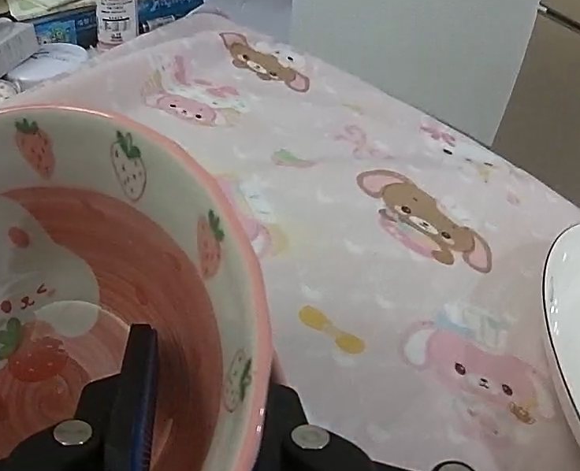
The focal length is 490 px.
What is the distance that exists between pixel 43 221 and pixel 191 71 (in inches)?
11.06

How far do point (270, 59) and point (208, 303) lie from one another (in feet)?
1.15

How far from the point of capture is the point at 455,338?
9.43 inches

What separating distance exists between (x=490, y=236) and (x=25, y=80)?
346mm

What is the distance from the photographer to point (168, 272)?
0.390ft

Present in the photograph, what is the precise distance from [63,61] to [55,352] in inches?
11.10

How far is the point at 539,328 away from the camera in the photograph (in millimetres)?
253

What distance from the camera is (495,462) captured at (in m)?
0.19

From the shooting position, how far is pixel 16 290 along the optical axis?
13.3 cm

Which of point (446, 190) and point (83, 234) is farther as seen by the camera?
point (446, 190)

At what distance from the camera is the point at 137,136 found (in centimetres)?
10.3

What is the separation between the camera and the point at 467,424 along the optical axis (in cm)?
20.6

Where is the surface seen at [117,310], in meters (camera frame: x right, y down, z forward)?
(-0.051, 0.023, 0.137)

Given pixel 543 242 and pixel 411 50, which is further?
pixel 411 50

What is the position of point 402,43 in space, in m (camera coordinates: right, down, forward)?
(0.442, -0.694, 1.669)

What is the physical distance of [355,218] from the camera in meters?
0.29

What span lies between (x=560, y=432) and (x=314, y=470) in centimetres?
20.4

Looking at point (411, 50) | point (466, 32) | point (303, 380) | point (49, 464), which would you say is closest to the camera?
point (49, 464)

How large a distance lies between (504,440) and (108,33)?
1.321 ft

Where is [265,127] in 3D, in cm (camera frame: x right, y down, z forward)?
(-1.6, -7.6, 33.7)

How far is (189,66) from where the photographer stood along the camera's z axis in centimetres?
37.1

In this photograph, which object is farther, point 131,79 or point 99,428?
point 131,79

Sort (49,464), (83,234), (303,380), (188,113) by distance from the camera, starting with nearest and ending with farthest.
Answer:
(49,464) < (83,234) < (303,380) < (188,113)
